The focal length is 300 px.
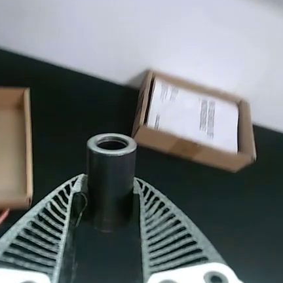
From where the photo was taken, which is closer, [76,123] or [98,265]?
[98,265]

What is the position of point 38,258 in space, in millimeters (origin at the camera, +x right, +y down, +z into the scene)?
(-30, 34, 85)

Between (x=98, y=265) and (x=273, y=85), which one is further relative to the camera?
(x=273, y=85)

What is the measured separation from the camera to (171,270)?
3.34 inches

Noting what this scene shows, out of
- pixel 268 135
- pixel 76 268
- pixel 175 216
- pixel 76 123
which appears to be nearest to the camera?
pixel 175 216

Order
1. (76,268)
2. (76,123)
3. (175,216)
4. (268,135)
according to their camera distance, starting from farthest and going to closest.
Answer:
(268,135) > (76,123) > (76,268) > (175,216)

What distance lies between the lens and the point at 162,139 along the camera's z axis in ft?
1.468

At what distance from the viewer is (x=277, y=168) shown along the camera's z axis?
0.540m

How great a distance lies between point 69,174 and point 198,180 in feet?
0.641

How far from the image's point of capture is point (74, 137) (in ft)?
1.431

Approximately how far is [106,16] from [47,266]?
0.384 meters

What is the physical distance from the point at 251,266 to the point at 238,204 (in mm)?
89

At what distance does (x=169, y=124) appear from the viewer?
0.454 m

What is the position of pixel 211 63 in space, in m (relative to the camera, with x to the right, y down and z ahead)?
(0.105, -0.118, 0.463)

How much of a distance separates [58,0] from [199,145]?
283mm

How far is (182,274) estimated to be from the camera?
0.079 meters

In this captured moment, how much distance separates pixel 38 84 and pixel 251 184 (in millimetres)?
379

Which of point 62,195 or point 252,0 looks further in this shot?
point 252,0

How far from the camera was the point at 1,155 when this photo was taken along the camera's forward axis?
1.258 ft

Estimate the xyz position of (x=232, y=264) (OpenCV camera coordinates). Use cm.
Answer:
(11.9, 16.2, 41.0)

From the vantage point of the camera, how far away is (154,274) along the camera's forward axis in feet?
0.274

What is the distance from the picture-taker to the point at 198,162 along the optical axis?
48.4cm

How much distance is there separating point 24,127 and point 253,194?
1.197 ft
